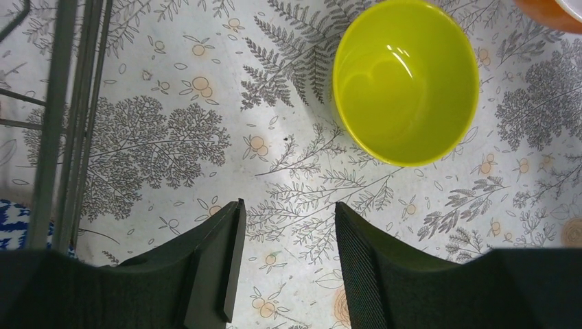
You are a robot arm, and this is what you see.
(1) Could the gripper sweep through the whole left half of the photo and hit the part of the yellow-green bowl at 405,83?
Options: yes | no
Solution: no
(2) On which side should I place a label so it sits over the rack at 77,131, right or left?
Options: right | left
Solution: left
(3) Between the yellow-green bowl at 405,83 and the image centre, which has the smaller pixel x-coordinate, the centre or the object?
Options: the centre | the object
Solution: the centre
